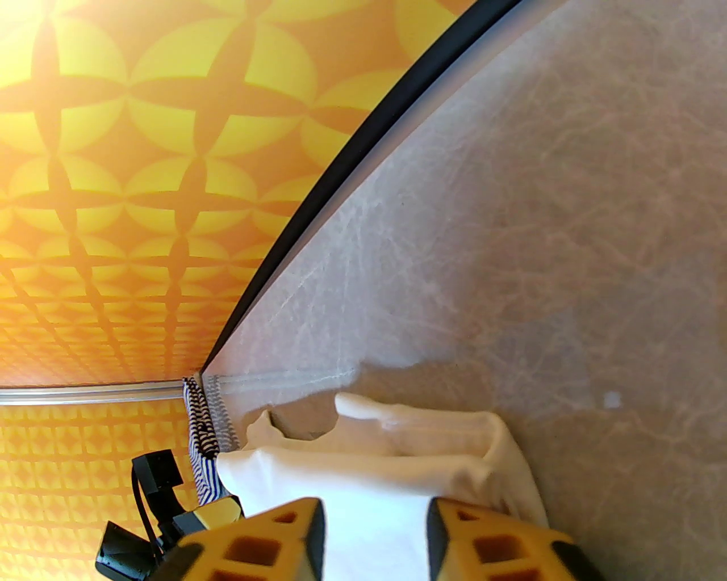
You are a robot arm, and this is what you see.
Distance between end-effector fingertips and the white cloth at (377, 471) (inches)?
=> approximately 0.5 inches
